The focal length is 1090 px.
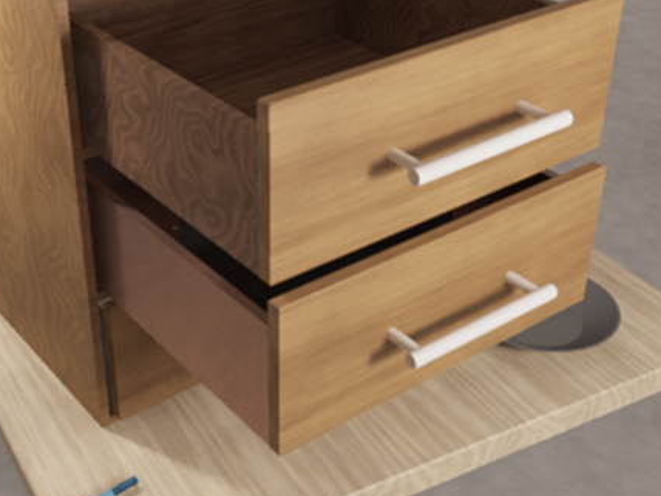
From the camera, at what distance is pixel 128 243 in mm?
805

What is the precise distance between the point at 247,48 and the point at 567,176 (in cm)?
30.2

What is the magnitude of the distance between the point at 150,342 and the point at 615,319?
0.447 metres

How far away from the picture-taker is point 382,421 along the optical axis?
96.6cm

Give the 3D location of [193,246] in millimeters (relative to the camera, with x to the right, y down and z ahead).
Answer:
(-104, -1, 822)

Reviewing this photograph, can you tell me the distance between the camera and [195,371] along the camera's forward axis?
0.786 meters

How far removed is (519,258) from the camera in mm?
800

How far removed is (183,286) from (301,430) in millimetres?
129

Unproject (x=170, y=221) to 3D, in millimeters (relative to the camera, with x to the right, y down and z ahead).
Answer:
(-141, -23, 956)

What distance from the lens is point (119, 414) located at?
0.933 m

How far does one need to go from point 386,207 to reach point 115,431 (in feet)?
1.246

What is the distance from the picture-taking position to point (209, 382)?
0.773 meters

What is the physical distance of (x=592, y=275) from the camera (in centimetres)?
116.9

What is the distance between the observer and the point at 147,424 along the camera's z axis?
37.40 inches

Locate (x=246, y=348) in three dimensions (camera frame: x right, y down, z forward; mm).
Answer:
(-55, 65, 711)

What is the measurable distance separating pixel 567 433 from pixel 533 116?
1.715m

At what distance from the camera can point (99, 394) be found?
92.3cm
